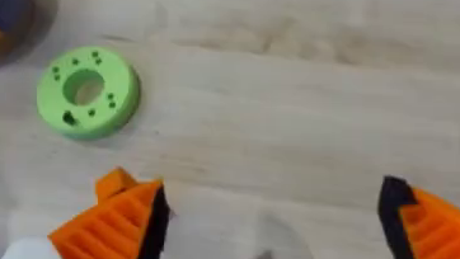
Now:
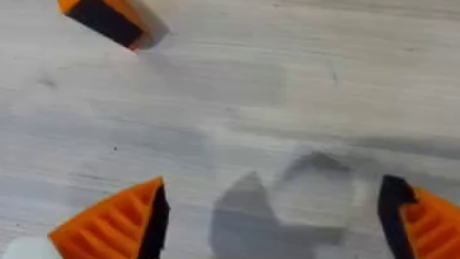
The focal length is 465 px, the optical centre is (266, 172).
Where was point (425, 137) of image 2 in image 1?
out of view
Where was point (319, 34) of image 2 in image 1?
[300, 224]
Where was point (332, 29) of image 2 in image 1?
[311, 221]
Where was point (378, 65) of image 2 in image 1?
[348, 251]
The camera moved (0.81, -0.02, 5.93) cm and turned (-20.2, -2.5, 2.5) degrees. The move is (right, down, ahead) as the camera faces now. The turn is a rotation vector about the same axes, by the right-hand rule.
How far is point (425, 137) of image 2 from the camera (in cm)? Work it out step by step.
In image 1: out of view, so can't triangulate
Depth ≈ 30.3 cm
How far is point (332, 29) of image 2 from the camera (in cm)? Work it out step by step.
In image 1: (311, 221)
Lens distortion: small
Corrected for the turn = (311, 221) rotated by (20.2, 2.5, -2.5) degrees = (332, 52)
Disparity in y = 52 - 29 = 23 px
Pixels from centre = 52 - 172 = -120 px
Depth = (focal length × move down - pixels from centre × move ahead) / disparity = (465 × (-0.02) - (-120) × 5.93) / 23 = (-9.3 - (-711.6)) / 23 = 702.3 / 23 = 30.5 cm
